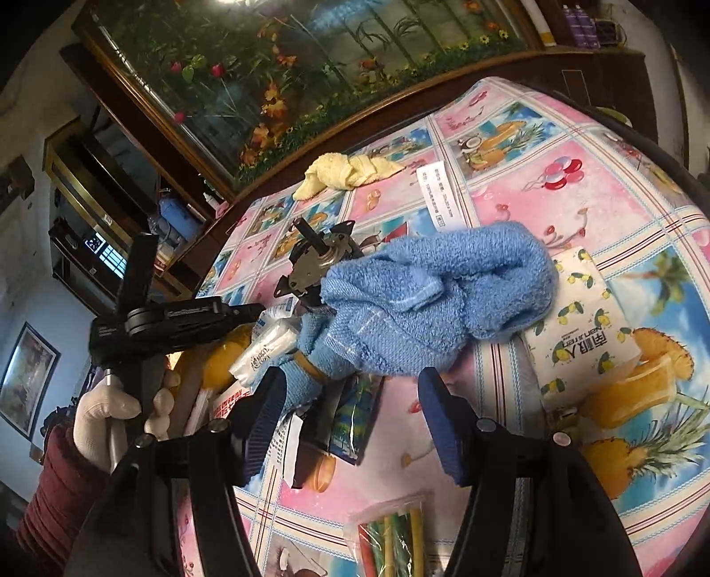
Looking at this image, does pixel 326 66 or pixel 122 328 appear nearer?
pixel 122 328

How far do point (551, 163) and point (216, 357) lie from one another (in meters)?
0.362

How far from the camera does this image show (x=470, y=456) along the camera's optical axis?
0.062 metres

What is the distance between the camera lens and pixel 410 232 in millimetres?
243

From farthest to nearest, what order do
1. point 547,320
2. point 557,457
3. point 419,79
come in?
point 419,79, point 547,320, point 557,457

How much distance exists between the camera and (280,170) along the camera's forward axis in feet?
4.069

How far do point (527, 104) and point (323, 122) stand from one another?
111.0 centimetres

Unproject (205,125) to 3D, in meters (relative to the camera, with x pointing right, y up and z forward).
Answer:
(-0.797, 0.957, 1.110)

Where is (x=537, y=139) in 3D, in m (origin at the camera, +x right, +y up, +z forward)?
(0.186, 0.162, 0.191)

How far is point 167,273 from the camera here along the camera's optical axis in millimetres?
1856

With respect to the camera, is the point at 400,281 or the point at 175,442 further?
the point at 400,281

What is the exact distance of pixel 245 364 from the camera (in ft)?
0.518

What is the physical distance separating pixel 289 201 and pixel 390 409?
1.702 feet

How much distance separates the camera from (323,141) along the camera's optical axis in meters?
1.099

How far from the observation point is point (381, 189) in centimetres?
33.4

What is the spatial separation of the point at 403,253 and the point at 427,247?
0.012 metres

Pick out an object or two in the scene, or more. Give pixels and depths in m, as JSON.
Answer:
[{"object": "tissue pack", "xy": [581, 319], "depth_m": 0.090}, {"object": "blue towel", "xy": [425, 292], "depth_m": 0.114}]

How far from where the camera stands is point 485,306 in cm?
10.5
